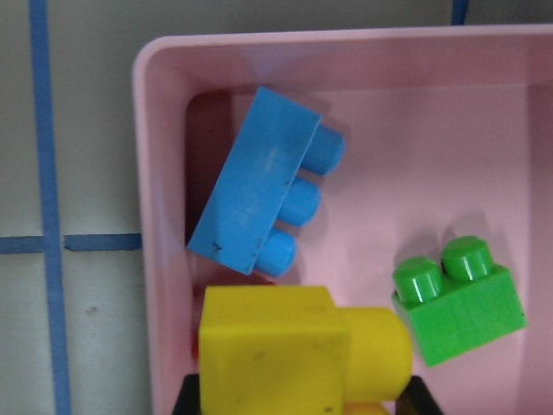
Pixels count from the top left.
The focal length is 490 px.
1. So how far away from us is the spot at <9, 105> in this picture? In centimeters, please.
28.8 cm
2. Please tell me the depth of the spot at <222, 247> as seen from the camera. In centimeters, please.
27.0 cm
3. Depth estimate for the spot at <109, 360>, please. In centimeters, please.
30.5 cm
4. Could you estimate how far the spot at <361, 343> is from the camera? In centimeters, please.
13.6 cm
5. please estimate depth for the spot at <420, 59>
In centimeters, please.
23.4 cm
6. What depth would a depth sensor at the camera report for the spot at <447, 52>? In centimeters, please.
22.5 cm
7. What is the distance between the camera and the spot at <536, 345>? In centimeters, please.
32.4 cm
